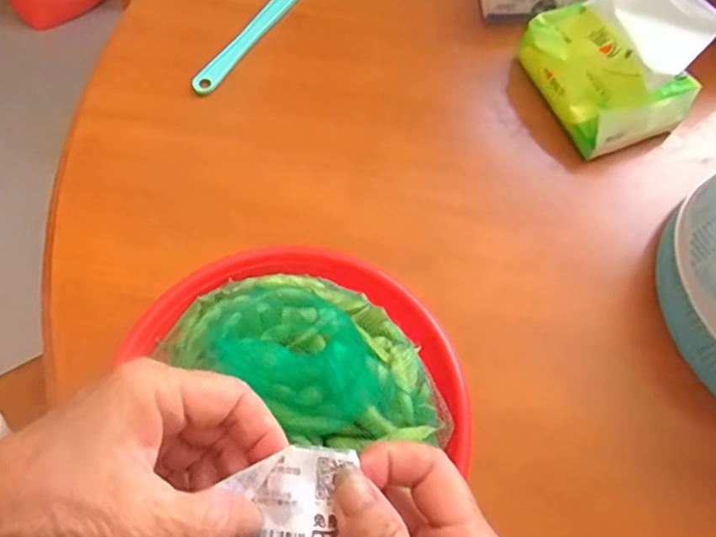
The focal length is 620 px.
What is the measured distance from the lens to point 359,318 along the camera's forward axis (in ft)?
1.312

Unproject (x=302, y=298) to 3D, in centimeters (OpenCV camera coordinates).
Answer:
(-3.6, 2.0, 39.8)

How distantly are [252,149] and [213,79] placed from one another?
0.085 metres

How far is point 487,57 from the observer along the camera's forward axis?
0.612 metres

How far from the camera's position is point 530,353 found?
0.500 metres

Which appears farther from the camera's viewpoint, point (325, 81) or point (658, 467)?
point (325, 81)

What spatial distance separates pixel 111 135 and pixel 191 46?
0.120m

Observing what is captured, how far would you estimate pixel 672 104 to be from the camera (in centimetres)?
53.1

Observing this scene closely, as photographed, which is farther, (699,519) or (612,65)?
(612,65)

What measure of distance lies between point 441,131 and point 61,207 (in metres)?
0.346

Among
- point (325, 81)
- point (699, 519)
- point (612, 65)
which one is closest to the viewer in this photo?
point (699, 519)

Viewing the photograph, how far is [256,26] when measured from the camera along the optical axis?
0.609 meters

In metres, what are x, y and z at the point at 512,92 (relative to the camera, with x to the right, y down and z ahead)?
(0.147, -0.168, 0.587)

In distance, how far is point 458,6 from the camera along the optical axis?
64.3cm

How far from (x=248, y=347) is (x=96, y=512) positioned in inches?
7.02

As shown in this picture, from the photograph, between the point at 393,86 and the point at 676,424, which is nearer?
the point at 676,424

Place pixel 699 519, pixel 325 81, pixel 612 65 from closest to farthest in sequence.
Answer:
pixel 699 519 < pixel 612 65 < pixel 325 81

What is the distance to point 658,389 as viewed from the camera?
1.631 ft

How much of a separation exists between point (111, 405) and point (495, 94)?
0.480 metres

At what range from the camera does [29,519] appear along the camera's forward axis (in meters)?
0.201

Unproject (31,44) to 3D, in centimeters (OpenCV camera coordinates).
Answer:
(-85.9, -59.1, 157.9)

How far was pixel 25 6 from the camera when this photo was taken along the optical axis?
1542 mm

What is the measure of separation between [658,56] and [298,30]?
1.091ft
